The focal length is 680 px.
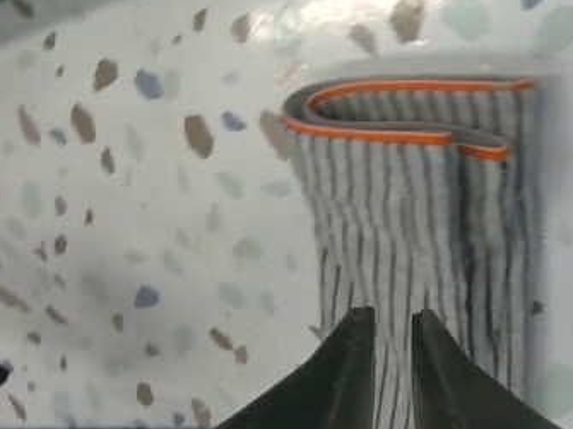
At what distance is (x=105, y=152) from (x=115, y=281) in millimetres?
68

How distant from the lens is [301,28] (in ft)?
0.826

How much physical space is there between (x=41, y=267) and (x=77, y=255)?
0.034 metres

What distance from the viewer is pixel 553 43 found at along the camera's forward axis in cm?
20.0

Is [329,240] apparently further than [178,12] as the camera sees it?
No

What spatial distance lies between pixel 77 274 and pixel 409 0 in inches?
9.32

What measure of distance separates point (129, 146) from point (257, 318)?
0.323ft

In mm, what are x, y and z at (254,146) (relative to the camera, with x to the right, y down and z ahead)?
(-12, -28, 281)

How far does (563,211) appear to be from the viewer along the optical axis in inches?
8.36

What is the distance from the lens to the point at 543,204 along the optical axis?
0.216 meters

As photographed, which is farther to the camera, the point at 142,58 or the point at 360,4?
the point at 142,58

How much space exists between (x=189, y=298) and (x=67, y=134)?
99 mm

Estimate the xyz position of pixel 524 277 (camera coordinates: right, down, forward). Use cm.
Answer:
(8.3, 2.2, 22.5)

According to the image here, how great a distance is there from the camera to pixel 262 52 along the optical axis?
0.870 ft

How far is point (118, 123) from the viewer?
1.058ft

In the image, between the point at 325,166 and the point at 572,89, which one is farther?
the point at 325,166

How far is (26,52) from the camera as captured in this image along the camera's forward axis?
0.345 m

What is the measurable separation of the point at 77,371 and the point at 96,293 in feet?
0.204

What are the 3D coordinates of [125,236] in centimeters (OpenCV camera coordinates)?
(-7.7, 1.1, 34.4)

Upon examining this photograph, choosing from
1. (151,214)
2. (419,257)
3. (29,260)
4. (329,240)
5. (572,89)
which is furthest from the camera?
(29,260)

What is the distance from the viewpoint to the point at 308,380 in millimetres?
101

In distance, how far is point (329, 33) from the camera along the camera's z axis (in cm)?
24.6

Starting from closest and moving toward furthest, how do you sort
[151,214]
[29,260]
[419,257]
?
[419,257]
[151,214]
[29,260]
